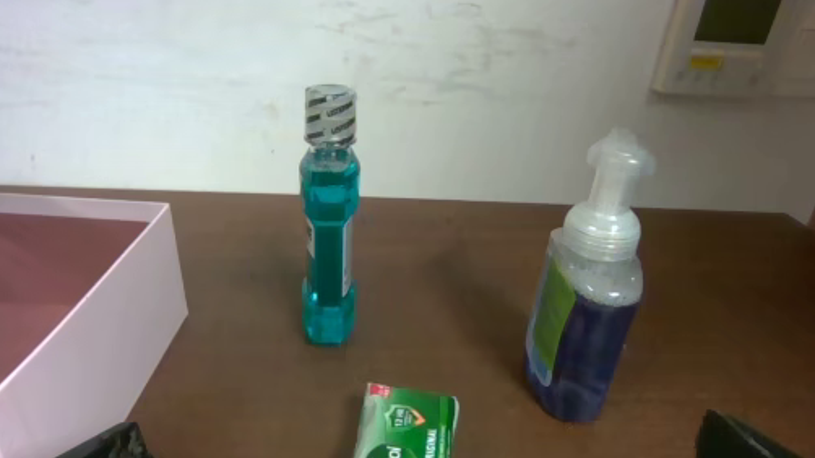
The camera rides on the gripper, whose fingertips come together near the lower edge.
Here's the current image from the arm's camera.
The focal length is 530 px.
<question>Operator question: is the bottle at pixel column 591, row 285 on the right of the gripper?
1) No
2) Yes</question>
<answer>2) Yes</answer>
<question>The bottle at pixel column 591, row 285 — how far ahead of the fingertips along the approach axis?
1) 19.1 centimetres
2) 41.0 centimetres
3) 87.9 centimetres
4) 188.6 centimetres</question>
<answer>1) 19.1 centimetres</answer>
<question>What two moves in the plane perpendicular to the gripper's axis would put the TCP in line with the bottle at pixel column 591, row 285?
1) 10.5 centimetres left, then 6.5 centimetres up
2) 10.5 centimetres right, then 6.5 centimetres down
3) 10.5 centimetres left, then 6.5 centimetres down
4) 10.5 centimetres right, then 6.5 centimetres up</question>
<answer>2) 10.5 centimetres right, then 6.5 centimetres down</answer>
